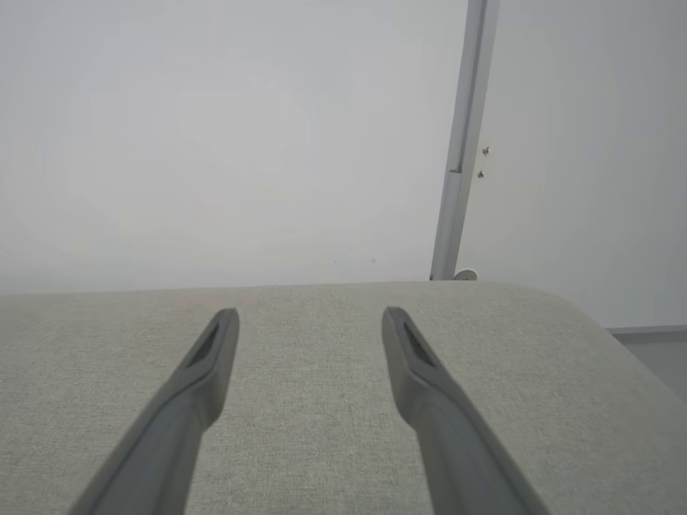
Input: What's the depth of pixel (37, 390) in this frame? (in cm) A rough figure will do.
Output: Roughly 27 centimetres from the viewpoint.
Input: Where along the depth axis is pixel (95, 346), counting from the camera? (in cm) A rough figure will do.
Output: 32 centimetres.
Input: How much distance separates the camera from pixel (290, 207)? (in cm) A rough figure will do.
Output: Depth: 54 centimetres.
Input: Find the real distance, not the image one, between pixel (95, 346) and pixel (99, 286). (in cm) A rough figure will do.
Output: Close to 30 centimetres.
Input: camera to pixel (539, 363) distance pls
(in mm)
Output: Depth: 323 millimetres.
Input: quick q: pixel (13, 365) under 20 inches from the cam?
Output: yes
